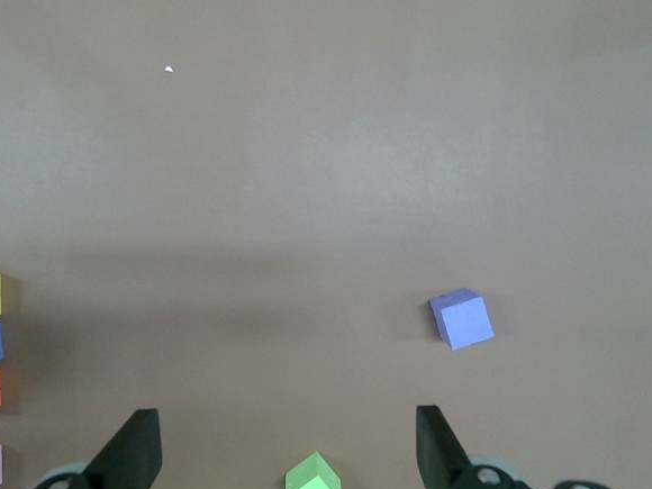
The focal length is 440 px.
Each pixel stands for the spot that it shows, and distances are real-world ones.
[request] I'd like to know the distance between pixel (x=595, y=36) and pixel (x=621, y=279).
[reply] 341 mm.
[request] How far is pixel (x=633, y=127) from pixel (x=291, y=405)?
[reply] 628 mm.
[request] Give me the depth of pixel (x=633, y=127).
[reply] 611 mm.
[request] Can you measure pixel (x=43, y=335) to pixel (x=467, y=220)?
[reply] 641 mm.
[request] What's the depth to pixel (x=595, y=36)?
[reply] 598 mm.
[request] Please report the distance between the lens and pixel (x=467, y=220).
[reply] 621 mm.
